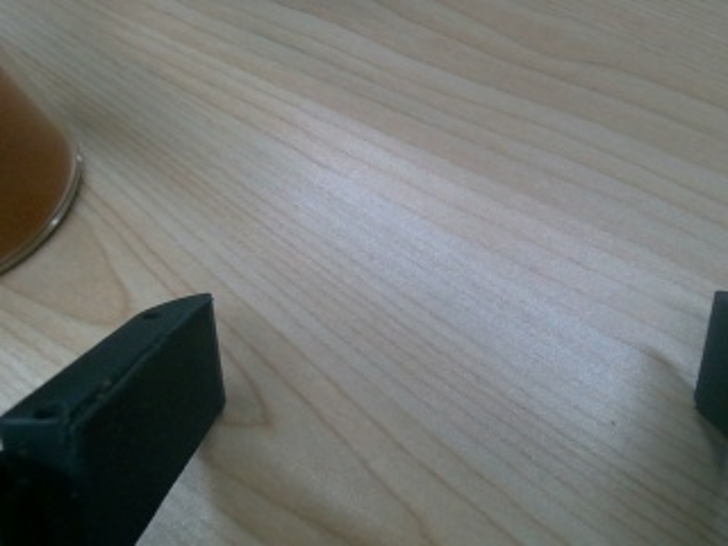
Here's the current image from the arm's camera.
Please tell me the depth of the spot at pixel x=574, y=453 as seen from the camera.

I'd say 7.6 cm.

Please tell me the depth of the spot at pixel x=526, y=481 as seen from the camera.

I'd say 7.4 cm.

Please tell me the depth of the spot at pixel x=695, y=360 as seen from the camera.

I'd say 8.0 cm.

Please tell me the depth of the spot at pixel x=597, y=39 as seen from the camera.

I'd say 12.0 cm.

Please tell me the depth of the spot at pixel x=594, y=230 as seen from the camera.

I'd say 9.4 cm.

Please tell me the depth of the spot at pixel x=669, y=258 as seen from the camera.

I'd say 9.0 cm.

